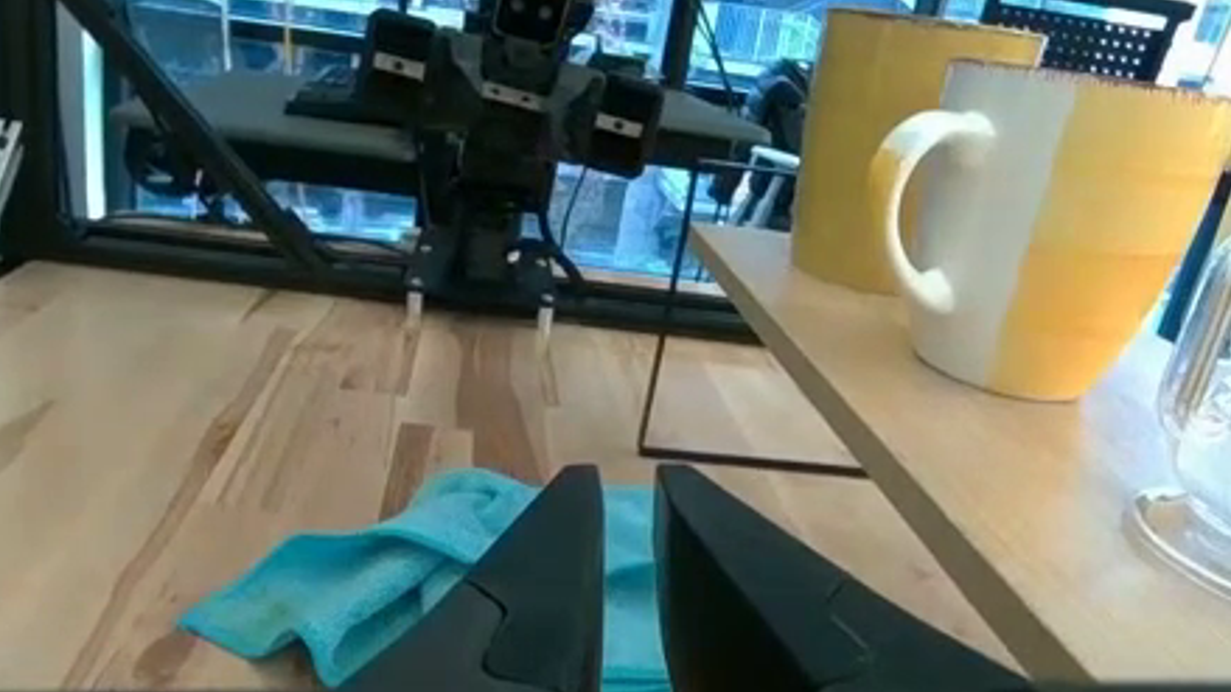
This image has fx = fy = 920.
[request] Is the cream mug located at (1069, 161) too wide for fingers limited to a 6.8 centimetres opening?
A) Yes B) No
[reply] A)
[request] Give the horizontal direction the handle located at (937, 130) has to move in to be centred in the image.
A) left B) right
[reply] A)
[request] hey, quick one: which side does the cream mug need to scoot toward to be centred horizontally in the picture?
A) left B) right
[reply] A)
